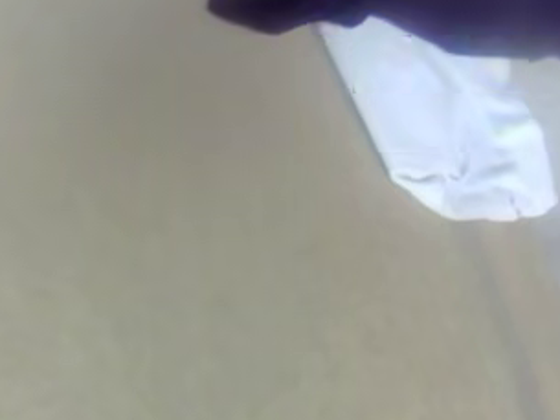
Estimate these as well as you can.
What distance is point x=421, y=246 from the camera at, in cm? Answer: 47.0 centimetres.
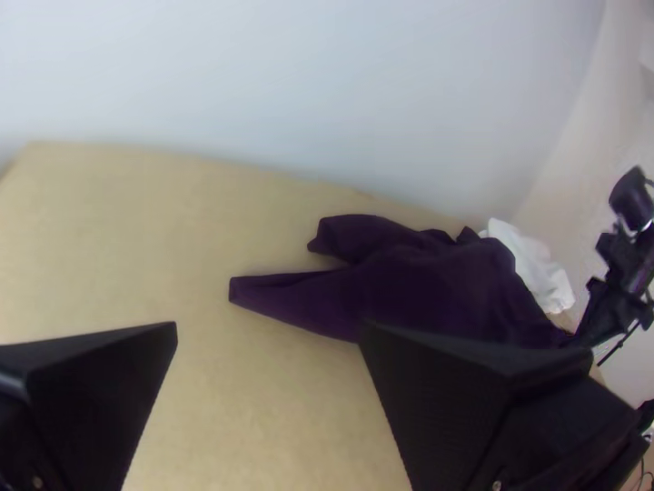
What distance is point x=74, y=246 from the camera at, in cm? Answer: 22.8 centimetres.
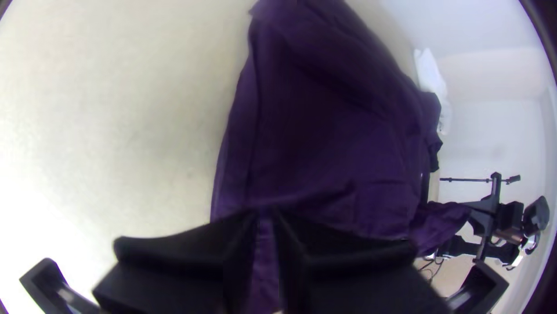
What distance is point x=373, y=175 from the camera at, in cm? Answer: 18.7 centimetres.
